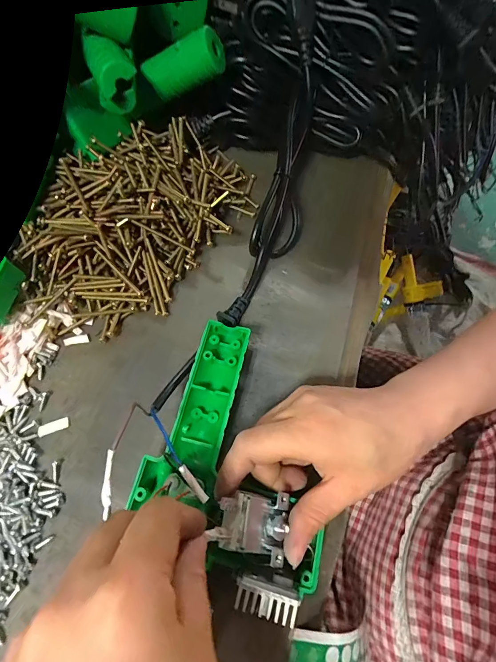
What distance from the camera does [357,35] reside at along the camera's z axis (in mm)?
298

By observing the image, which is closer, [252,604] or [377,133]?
[252,604]

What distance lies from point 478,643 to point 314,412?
0.505 feet

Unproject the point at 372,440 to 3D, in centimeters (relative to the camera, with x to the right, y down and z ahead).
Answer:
(6.7, 5.9, 18.2)

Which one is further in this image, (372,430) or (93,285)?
(93,285)

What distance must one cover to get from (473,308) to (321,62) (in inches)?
42.37

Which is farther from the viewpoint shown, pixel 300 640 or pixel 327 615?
pixel 327 615

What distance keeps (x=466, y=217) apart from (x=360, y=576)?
1315 mm

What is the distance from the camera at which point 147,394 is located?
25.7 cm

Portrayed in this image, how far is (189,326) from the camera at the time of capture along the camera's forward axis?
28.2 cm

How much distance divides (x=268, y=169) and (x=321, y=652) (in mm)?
403

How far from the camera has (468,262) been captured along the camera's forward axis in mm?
1214

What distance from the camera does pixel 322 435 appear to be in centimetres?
18.2

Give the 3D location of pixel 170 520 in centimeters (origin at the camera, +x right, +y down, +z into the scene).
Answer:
(-3.2, 7.8, 13.9)

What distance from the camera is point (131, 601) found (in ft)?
0.343

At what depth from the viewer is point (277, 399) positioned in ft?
0.845

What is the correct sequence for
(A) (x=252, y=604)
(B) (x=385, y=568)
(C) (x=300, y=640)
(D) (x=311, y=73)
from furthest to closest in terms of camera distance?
(D) (x=311, y=73) > (B) (x=385, y=568) > (C) (x=300, y=640) > (A) (x=252, y=604)

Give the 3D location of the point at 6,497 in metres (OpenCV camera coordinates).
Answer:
(-0.158, 0.109, 0.221)

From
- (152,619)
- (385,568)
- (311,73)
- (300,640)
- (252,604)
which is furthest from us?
(311,73)

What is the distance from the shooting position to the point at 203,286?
298mm

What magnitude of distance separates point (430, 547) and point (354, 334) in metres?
0.163

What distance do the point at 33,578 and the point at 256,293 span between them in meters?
0.249

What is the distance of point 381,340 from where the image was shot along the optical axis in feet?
3.717
